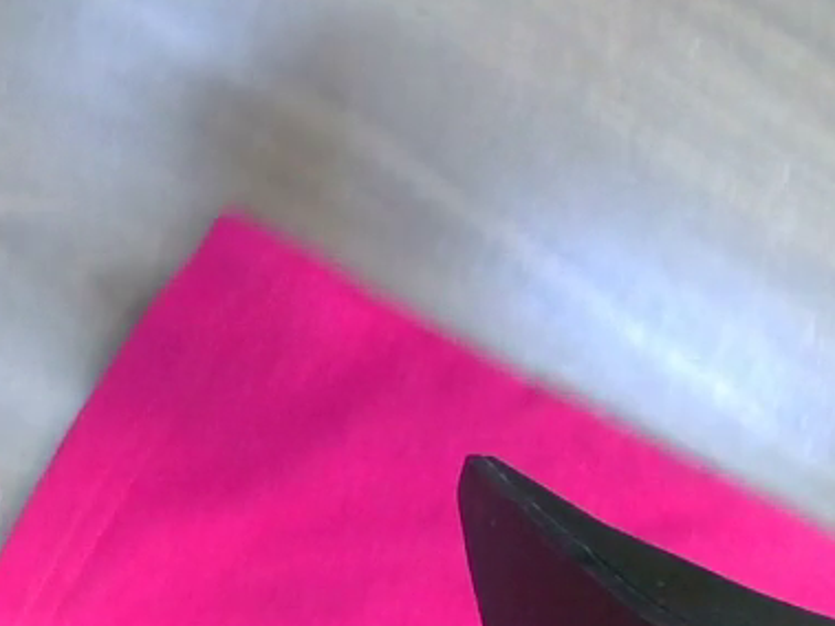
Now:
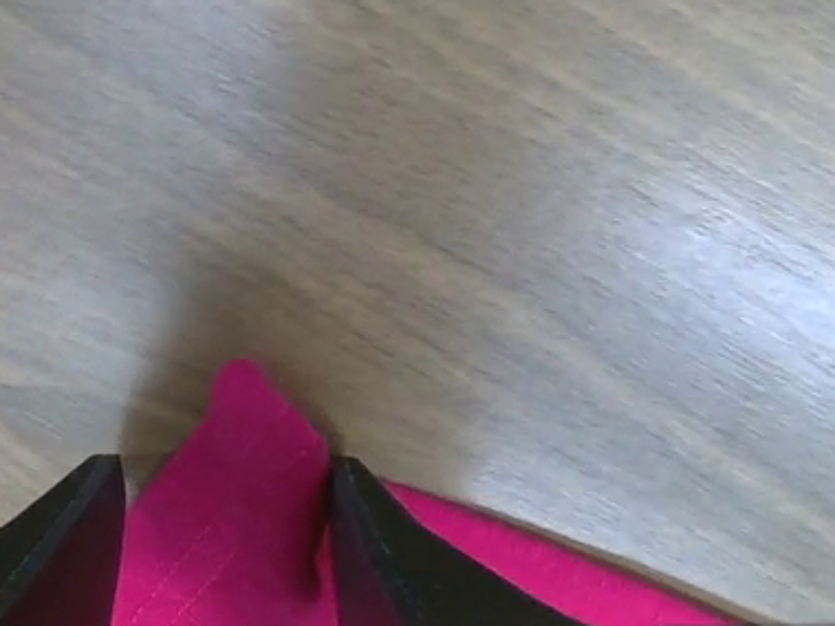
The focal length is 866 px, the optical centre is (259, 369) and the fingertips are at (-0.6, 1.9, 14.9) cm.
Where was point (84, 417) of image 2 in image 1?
[81, 237]
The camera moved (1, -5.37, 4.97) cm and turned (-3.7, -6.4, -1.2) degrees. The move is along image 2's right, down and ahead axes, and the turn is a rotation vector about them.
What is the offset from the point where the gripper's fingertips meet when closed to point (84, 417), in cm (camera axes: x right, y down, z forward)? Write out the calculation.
In image 1: (81, 237)
Lens distortion: small
With the camera's turn undone = (81, 237) rotated by (3.7, 6.4, 1.2) degrees = (182, 179)
Shift in y = 179 − 417 = -238 px
Pixels from centre = 179 − 369 = -190 px
Depth = (focal length × move down − pixels from centre × move ahead) ÷ shift = (866 × (-5.37) − (-190) × 4.97) ÷ (-238) = (-4650.42 − (-944.3)) ÷ (-238) = -3706.12 ÷ (-238) = 15.6 cm
Right of the camera = (x − centre x) × depth ÷ focal length = (84 − 259) × 15.6 ÷ 866 = -3.2 cm
Down from the camera = (y − centre y) × depth ÷ focal length = (417 − 369) × 15.6 ÷ 866 = 0.9 cm
Offset = (right, down, depth) − fingertips = (-3.2, 0.9, 15.6) − (-0.6, 1.9, 14.9) = (-2.6, -1.0, 0.7) cm
Between the fingers? maybe
